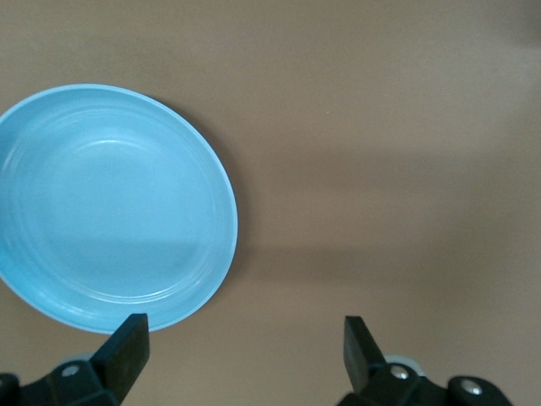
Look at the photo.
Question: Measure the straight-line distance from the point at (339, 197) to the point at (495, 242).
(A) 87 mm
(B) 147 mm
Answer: (B) 147 mm

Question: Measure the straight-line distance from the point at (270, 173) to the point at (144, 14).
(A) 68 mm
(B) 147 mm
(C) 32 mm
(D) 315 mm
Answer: (B) 147 mm

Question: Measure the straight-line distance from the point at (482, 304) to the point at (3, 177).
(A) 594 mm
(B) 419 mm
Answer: (B) 419 mm

